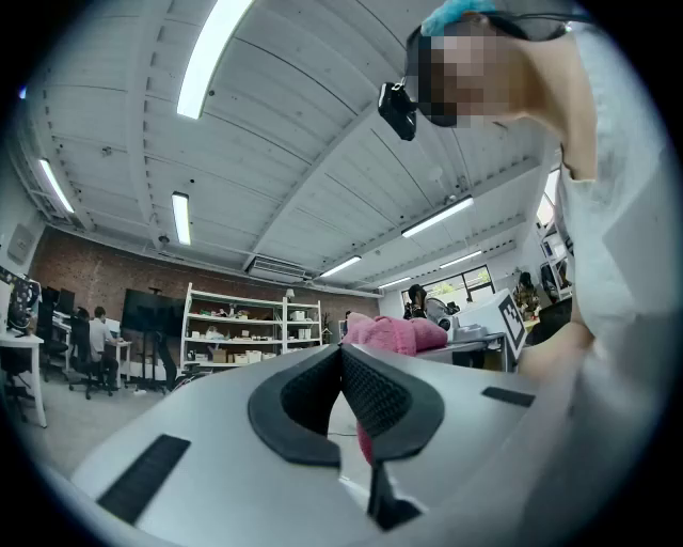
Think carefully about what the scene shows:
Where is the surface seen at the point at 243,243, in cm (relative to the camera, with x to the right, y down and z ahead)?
(-204.2, -60.7, 302.9)

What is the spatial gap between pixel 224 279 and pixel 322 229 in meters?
2.803

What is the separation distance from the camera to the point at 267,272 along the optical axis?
3834 millimetres

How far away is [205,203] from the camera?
1.921m

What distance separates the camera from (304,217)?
2.577 m

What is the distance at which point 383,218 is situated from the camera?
9.085 feet

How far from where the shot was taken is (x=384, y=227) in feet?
9.914

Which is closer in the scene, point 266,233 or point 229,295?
point 266,233

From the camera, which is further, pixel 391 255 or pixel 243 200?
pixel 391 255

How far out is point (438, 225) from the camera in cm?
309.9

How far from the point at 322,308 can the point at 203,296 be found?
335.3cm

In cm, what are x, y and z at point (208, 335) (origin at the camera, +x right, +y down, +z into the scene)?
(-260.0, 125.0, 249.2)

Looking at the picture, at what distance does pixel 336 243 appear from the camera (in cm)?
340.8

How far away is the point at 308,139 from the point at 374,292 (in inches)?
220.80

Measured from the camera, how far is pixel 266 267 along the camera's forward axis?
3.593 meters

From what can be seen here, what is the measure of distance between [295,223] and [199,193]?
5.246ft

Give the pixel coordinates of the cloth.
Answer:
(392, 331)

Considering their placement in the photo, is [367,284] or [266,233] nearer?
[266,233]
